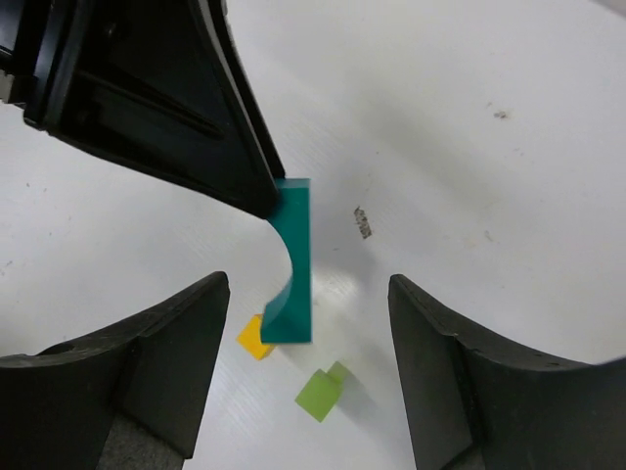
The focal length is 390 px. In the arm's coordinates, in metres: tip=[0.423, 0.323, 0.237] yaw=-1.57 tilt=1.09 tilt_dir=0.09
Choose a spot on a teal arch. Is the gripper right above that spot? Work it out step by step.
Teal arch: at (286, 323)
Spot straight below the gripper: (318, 286)
Gap right in the picture ≈ -0.016 m
Gap up in the picture ≈ -0.017 m
Picture right, in the arm's axes = (cos(yaw), sin(yaw)) = (cos(-1.57), sin(-1.57)) = (0.001, -1.000)
Picture up, in the arm's axes = (-sin(yaw), cos(yaw)) = (1.000, 0.001)
Move = gap right × picture right + gap up × picture up = -0.016 × (0.001, -1.000) + (-0.017) × (1.000, 0.001) = (-0.017, 0.016) m
New position = tip + move = (0.423, 0.323) + (-0.017, 0.016) = (0.406, 0.339) m
Distance to move = √((-0.017)² + 0.016²) = 0.023 m
Lined up (within 0.02 m)? 0.023 ≥ 0.02, so no
